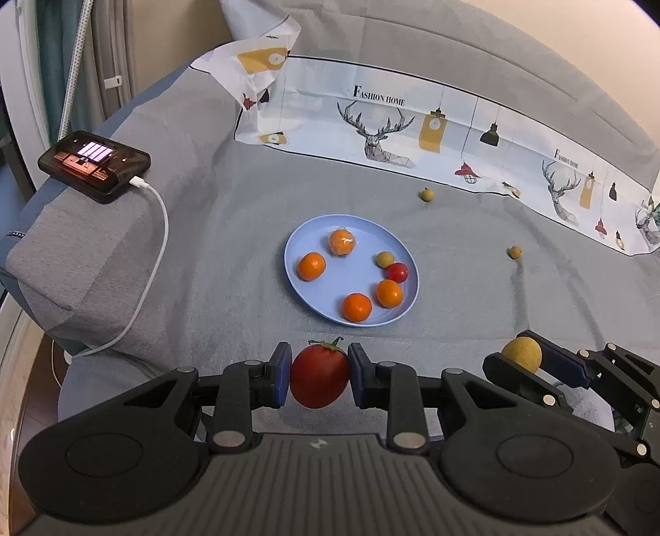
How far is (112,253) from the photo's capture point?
228 mm

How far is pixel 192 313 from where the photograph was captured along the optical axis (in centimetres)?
35.7

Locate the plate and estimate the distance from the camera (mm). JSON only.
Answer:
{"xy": [313, 231], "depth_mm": 461}

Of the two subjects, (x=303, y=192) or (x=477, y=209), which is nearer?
(x=303, y=192)

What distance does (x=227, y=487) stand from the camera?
0.149 feet

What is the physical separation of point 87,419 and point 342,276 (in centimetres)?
39.1

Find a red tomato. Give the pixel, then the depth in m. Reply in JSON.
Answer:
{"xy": [319, 382], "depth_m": 0.130}

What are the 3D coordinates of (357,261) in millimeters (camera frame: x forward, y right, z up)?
(454, 52, 22)

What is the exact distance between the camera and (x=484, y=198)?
63.3cm

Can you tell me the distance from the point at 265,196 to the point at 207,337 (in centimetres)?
27.0

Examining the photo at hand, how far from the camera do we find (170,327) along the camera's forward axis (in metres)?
0.303

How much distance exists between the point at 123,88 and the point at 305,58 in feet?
1.976

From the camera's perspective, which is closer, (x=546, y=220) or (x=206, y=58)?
(x=206, y=58)

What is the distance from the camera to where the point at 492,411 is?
66 millimetres

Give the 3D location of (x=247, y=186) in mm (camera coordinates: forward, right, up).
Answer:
(514, -132, 158)

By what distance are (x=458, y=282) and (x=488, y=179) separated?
0.390m

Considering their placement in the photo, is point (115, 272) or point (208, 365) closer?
point (115, 272)

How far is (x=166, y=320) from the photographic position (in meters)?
0.294

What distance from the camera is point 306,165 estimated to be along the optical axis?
1.909ft
